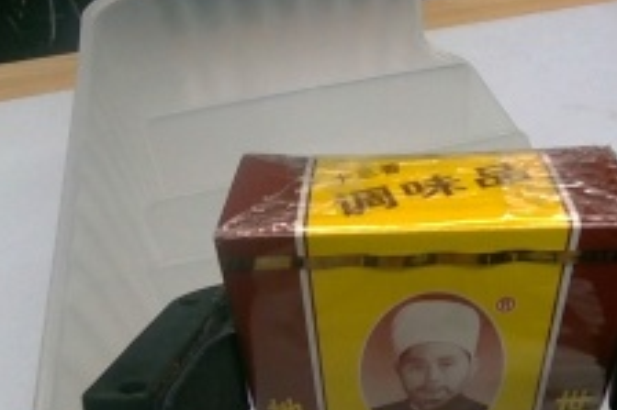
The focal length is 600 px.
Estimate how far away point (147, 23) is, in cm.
22.1
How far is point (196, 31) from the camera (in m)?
0.23
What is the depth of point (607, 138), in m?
0.30
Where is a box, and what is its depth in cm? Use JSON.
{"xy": [433, 271], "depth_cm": 7.5}
